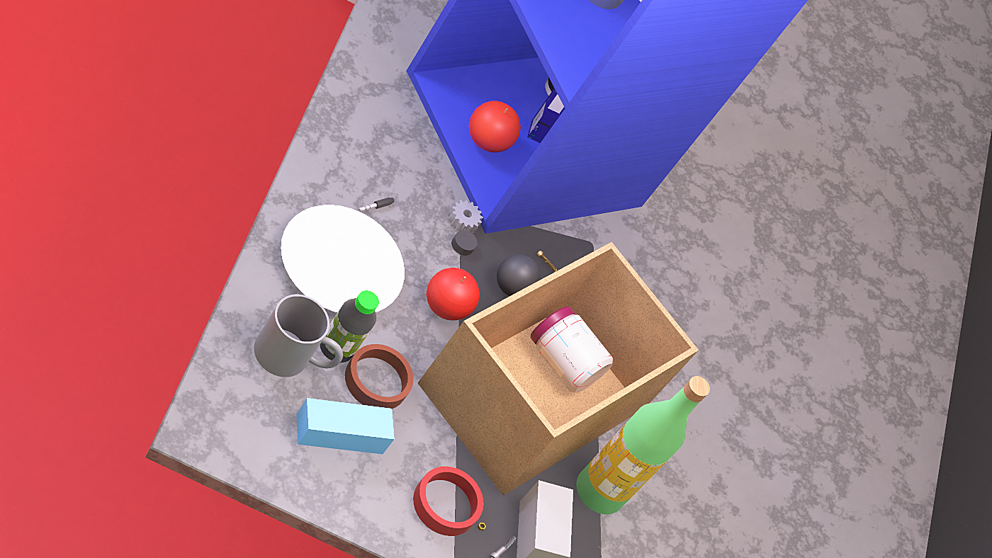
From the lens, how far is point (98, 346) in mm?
3846

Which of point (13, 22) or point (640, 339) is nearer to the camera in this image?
point (640, 339)

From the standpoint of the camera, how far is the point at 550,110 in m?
3.26

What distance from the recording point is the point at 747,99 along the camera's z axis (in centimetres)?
358.8

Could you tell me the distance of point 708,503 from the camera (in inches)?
121.60

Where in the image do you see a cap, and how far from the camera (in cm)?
(464,243), 314.7 cm

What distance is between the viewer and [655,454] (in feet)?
9.40

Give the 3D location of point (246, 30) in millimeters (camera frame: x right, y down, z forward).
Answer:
(-514, -513, 4397)

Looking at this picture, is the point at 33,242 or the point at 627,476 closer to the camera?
the point at 627,476

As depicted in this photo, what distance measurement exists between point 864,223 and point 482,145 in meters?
0.71

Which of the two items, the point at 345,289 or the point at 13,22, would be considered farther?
the point at 13,22

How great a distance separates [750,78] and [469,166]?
0.63m

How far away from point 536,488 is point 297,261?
0.47m

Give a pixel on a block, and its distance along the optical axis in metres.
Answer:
(545, 522), 2.875 metres

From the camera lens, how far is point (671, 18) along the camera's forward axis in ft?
9.32

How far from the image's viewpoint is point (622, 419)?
3.08m

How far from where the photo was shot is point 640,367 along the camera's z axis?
121.88 inches

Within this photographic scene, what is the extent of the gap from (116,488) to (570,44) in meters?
1.24

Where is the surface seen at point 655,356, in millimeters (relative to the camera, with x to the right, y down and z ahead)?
(228, 111, 3065)
